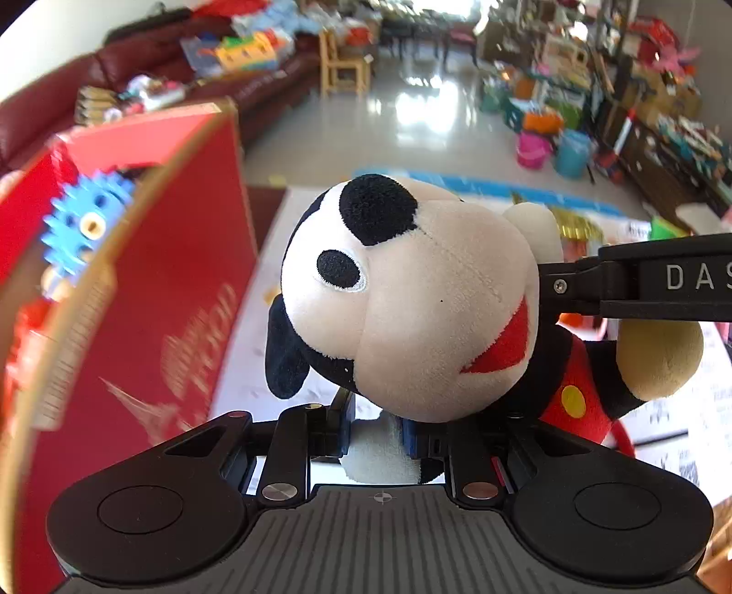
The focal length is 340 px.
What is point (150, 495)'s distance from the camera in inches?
1.95

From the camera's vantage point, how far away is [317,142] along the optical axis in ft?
5.733

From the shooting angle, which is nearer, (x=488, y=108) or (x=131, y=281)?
(x=131, y=281)

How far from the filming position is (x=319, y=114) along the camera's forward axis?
6.738 feet

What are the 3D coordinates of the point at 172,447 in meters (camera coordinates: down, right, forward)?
(0.034, -0.052, 0.070)

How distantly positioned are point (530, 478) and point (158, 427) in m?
0.237

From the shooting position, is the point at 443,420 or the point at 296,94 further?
the point at 296,94

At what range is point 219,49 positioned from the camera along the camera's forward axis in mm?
1407

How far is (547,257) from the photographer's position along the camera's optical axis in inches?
5.31

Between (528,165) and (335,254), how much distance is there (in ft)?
6.461

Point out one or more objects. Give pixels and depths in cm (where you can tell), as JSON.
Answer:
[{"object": "Mickey Mouse plush", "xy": [412, 297], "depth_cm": 8.9}, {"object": "red box", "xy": [151, 283], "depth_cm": 18.2}, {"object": "blue gear", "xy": [83, 224]}, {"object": "wooden chair", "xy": [343, 64], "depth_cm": 208.6}]

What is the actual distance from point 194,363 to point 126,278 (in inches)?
4.98

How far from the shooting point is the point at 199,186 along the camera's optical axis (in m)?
0.224

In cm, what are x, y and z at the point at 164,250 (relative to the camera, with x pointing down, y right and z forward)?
(-4.0, -14.2, 19.2)

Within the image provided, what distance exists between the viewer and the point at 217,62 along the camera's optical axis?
1.474 meters

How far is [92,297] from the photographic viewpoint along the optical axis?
121 millimetres

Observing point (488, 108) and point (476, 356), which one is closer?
point (476, 356)

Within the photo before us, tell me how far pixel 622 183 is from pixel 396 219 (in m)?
2.437
